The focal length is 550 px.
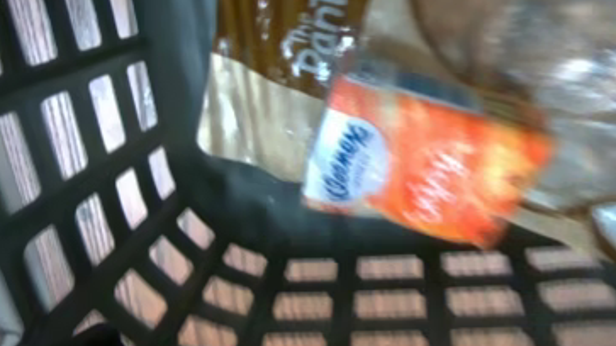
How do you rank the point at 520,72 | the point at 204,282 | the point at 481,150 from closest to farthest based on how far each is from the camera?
the point at 481,150
the point at 520,72
the point at 204,282

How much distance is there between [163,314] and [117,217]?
0.125ft

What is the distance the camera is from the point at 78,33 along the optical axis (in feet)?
0.62

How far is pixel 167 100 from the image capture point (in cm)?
23.4

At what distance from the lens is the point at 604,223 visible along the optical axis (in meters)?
0.21

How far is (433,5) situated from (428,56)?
0.02 metres

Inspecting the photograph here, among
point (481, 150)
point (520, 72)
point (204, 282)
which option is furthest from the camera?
point (204, 282)

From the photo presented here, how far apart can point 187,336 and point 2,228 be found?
0.240 ft

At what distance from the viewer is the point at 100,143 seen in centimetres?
19.8

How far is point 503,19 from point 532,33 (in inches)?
0.45

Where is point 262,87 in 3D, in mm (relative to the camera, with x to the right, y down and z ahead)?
(-18, -35, 227)

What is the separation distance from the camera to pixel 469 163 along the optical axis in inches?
6.87

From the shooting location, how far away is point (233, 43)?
0.748 ft

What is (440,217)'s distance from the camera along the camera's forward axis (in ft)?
0.61

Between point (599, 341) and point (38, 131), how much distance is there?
193mm

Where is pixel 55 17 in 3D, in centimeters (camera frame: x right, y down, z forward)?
(-7.7, -4.8, 17.9)

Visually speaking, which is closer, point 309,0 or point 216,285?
point 309,0

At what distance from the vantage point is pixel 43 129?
173 millimetres

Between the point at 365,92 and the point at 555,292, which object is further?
the point at 555,292

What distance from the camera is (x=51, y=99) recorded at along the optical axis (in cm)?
17.7

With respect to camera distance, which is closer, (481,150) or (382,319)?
(481,150)

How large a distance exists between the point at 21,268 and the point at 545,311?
17.3 centimetres

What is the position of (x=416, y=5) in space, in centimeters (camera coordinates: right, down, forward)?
(3.9, -6.0, 19.2)
